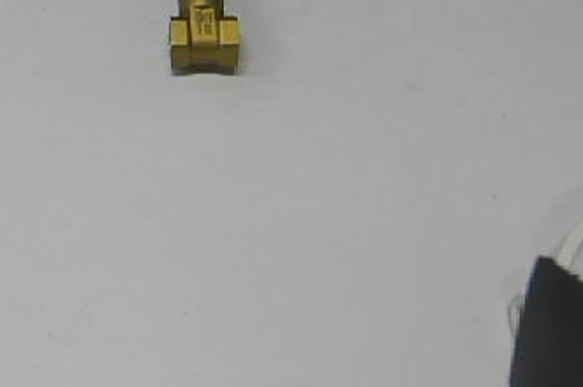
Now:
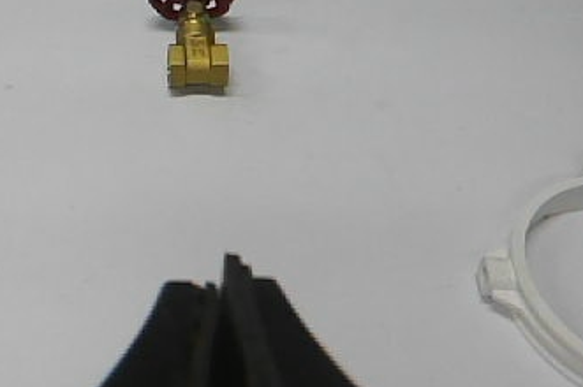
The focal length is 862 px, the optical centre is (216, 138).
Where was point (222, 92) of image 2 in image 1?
[232, 71]
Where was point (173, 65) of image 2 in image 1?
[175, 45]
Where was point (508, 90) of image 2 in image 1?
[558, 69]
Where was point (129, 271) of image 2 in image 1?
[124, 307]
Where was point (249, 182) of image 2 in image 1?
[259, 190]
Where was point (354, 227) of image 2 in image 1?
[375, 251]
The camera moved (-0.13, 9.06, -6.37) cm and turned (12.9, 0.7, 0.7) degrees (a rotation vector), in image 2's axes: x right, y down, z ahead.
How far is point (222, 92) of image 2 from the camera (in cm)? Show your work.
Same point in image 1: (232, 71)
Lens distortion: small
Corrected for the turn = (232, 71) rotated by (-12.9, -0.7, -0.7) degrees = (222, 266)
Disparity in y = 266 - 92 = 174 px
Pixels from centre = 266 - 138 = 128 px
Depth = (focal length * move down - pixels from centre * move ahead) / disparity = (862 * 9.06 - 128 * (-6.37)) / 174 = (7809.72 - (-815.36)) / 174 = 8625.08 / 174 = 49.6 cm
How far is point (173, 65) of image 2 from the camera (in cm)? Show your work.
Same point in image 1: (175, 45)
Lens distortion: small
Corrected for the turn = (175, 45) rotated by (-12.9, -0.7, -0.7) degrees = (164, 240)
Disparity in y = 240 - 65 = 175 px
Pixels from centre = 240 - 138 = 102 px
Depth = (focal length * move down - pixels from centre * move ahead) / disparity = (862 * 9.06 - 102 * (-6.37)) / 175 = (7809.72 - (-649.74)) / 175 = 8459.46 / 175 = 48.3 cm
